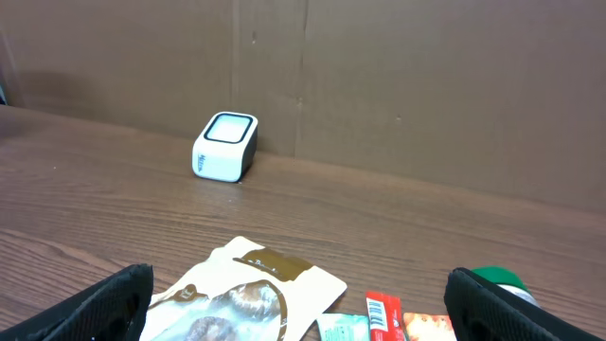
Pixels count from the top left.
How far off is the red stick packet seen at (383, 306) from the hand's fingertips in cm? 21.6 cm
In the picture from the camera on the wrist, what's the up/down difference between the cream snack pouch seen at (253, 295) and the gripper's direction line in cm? down: 15.3 cm
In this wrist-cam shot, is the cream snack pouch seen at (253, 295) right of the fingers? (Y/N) N
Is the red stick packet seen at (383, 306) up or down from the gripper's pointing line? down
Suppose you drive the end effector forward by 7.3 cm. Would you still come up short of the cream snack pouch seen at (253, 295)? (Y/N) Y
